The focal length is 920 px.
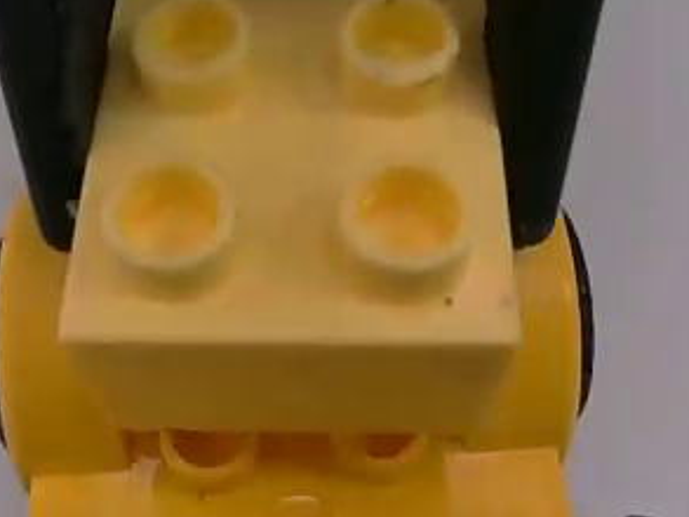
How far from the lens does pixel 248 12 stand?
3.10 inches

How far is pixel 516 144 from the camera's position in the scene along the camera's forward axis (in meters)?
0.072

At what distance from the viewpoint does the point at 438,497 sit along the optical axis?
0.286 feet

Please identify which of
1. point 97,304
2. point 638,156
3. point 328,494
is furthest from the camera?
point 638,156

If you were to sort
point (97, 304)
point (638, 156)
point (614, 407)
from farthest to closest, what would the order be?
point (638, 156) → point (614, 407) → point (97, 304)

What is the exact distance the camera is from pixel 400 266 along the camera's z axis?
0.065 meters

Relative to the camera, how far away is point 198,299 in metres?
0.066

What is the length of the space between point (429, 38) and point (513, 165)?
0.012 meters

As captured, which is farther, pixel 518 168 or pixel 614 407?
pixel 614 407

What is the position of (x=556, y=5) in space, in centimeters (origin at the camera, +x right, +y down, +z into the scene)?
(1.5, -1.8, 6.6)

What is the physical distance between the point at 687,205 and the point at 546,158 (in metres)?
0.066

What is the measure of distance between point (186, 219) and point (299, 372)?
0.56 inches

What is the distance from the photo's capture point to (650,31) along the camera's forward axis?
0.486 feet

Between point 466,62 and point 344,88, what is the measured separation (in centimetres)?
1.1

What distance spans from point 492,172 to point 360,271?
0.014m

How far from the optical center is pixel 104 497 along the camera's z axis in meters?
0.087

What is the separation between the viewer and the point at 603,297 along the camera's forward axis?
122 mm

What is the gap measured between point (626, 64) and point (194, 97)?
0.093 m

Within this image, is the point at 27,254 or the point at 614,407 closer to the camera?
the point at 27,254

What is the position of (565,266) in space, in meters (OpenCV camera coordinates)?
(0.022, 0.001, 0.091)

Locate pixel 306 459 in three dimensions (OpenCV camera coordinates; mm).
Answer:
(-4, 19, 88)

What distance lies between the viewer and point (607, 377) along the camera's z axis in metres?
0.116
